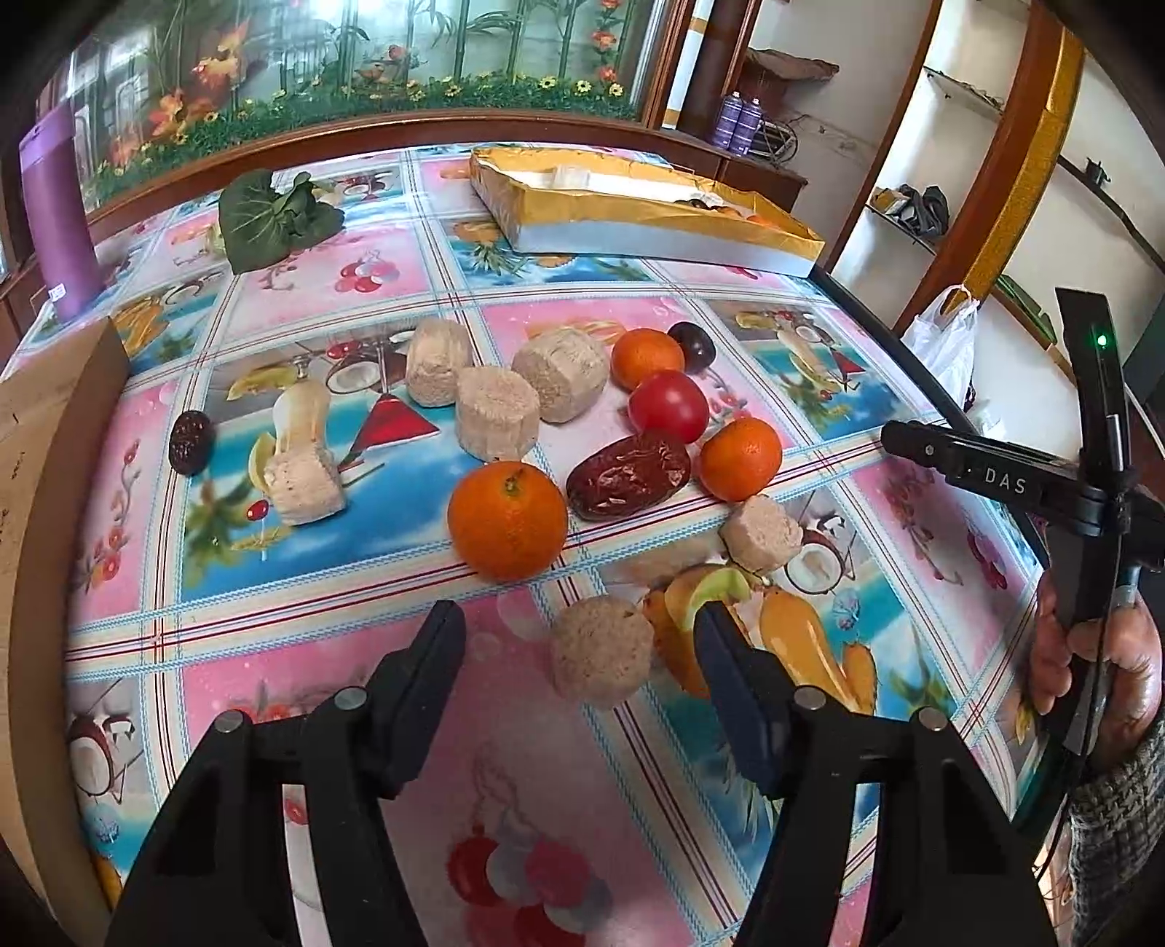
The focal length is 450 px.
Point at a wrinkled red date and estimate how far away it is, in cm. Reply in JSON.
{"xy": [628, 474], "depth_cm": 14.5}
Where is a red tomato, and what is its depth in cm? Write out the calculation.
Pixel: (667, 405)
Endpoints: (631, 393), (710, 415)
Apparent size = √((710 - 631)² + (415 - 393)²) = 82 px
True size ≈ 3.2 cm
Depth = focal length × true size / apparent size = 450 × 3.2 / 82 = 17.6 cm
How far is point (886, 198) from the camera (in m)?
0.805
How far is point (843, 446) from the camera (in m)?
0.212
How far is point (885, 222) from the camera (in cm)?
89.6
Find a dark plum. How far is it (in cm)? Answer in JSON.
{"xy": [690, 346], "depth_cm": 20.5}
